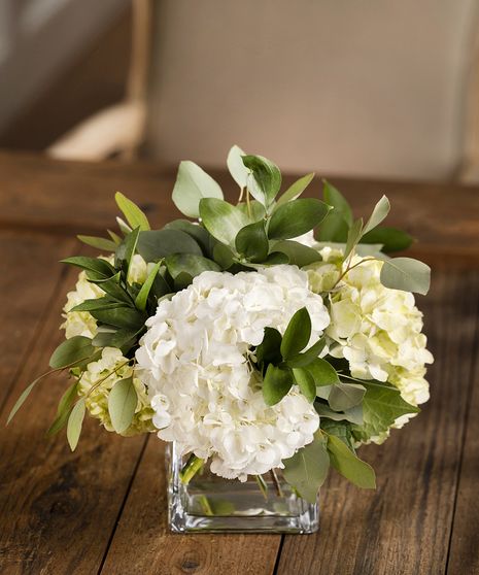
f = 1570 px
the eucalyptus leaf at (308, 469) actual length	0.05 meters.
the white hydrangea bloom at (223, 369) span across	0.15 meters.
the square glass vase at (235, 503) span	0.13 meters.
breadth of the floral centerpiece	0.30 meters.
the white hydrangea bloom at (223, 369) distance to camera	1.19 meters.
